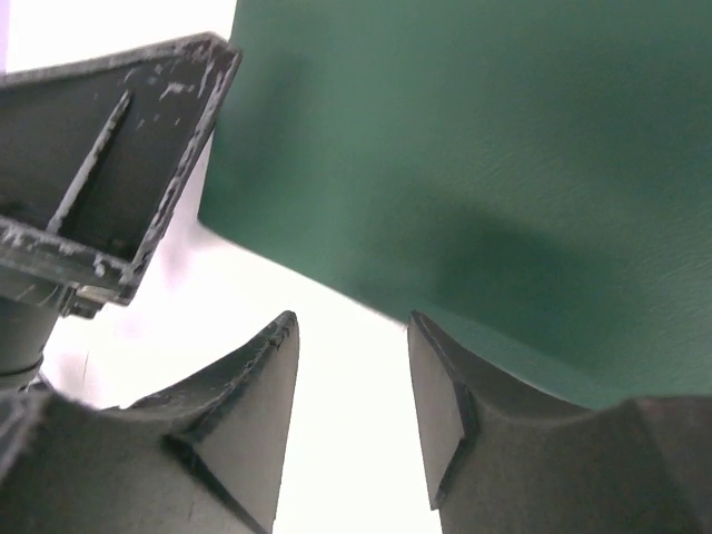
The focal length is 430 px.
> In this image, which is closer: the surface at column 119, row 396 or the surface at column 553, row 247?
The surface at column 553, row 247
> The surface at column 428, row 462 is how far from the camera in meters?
0.112m
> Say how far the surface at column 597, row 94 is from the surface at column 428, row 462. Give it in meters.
0.115m
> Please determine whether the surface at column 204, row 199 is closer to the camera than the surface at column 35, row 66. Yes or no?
Yes
